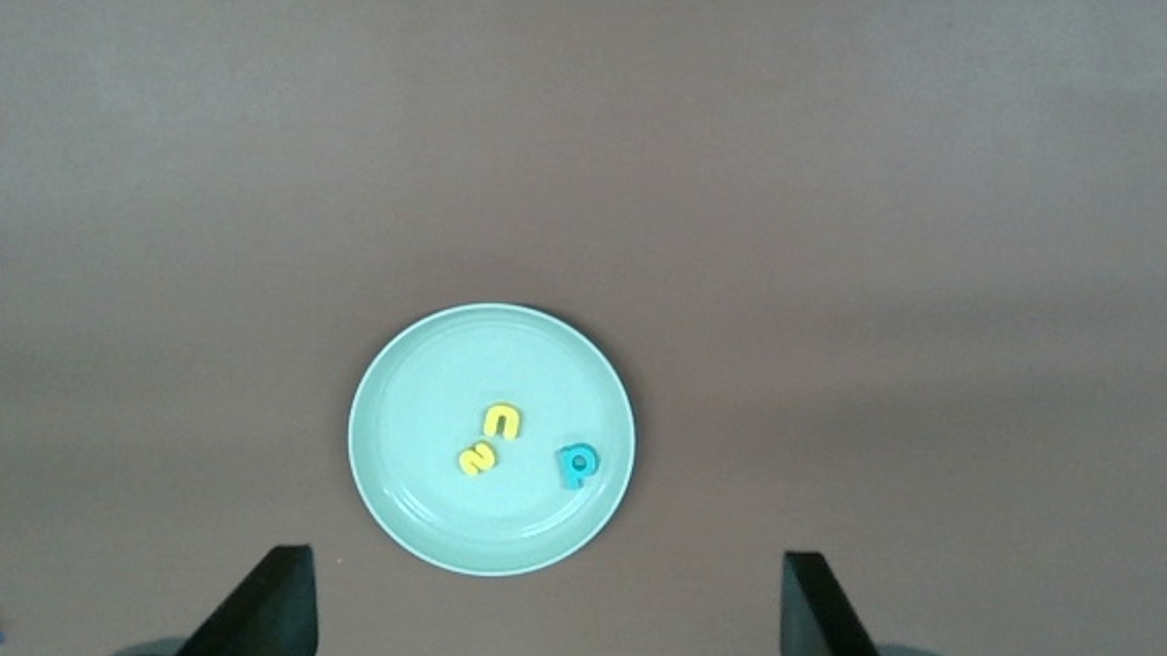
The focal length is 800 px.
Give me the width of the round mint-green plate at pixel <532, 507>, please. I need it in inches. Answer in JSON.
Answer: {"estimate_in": 7.8}
